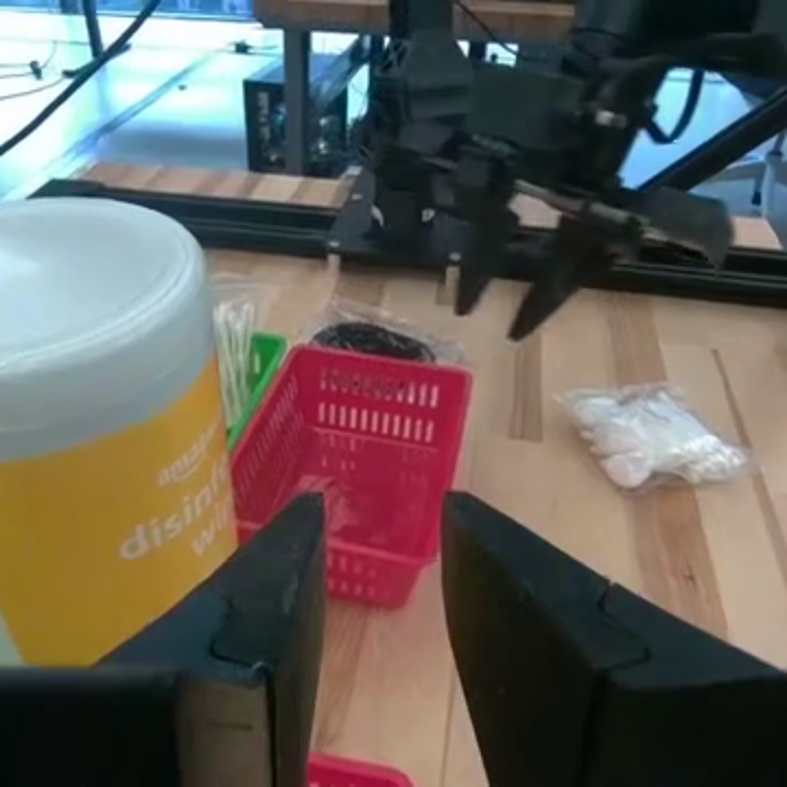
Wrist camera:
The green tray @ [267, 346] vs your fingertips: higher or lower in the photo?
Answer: higher
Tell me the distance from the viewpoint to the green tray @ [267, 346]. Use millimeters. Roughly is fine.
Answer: 459
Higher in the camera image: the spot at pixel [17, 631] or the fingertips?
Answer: the fingertips
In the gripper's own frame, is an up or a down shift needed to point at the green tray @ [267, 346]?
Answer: down
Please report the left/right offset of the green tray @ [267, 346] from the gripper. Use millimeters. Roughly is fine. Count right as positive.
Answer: -51
